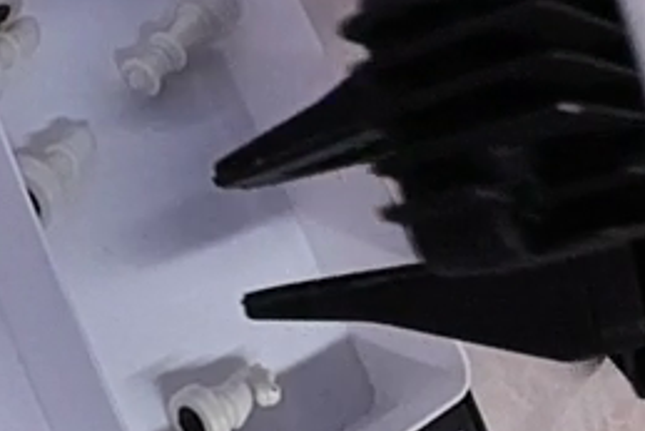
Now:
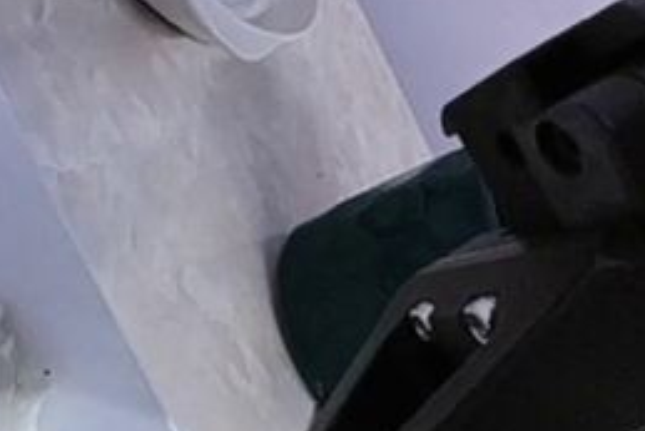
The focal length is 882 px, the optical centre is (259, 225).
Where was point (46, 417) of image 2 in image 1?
hidden
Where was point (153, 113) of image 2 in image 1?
hidden
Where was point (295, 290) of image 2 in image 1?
hidden
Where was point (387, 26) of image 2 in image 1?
out of view
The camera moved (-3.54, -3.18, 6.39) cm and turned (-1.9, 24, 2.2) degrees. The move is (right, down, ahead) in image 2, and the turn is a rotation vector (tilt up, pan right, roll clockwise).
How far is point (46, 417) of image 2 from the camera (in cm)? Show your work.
In image 1: hidden, so can't triangulate
Depth by eye ≈ 18.3 cm
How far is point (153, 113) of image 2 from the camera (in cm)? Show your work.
In image 1: hidden, so can't triangulate
Depth by eye ≈ 28.5 cm
